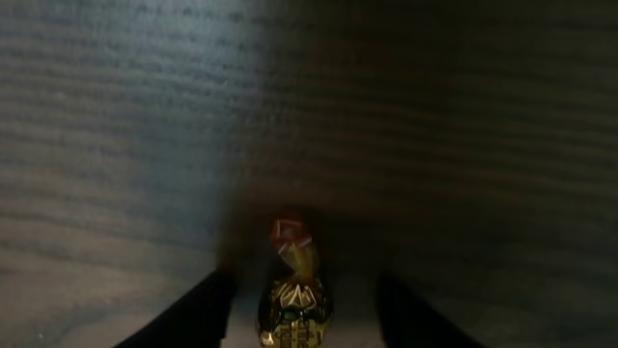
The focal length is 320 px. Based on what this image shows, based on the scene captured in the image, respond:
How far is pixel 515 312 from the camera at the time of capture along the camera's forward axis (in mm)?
98

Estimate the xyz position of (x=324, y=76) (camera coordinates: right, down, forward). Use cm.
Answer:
(0.4, -2.2, 6.9)

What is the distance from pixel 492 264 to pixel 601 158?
37mm

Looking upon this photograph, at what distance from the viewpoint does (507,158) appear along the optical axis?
3.01 inches

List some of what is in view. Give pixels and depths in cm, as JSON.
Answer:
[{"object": "gold-wrapped candy", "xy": [293, 296], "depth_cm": 8.0}]

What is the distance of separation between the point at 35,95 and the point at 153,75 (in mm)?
28

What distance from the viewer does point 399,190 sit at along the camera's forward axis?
3.17 inches

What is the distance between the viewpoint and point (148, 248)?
90 mm

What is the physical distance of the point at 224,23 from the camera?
65mm

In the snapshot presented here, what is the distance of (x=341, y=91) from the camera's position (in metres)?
0.070

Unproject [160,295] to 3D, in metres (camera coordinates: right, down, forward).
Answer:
(-0.045, 0.037, 0.098)

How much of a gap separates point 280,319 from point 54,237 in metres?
0.068

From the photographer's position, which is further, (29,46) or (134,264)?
(134,264)

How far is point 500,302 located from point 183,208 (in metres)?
0.098

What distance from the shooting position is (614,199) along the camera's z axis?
81 millimetres

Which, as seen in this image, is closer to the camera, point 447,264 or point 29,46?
point 29,46

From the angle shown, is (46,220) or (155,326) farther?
(46,220)

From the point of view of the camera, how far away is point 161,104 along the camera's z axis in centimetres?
7.2
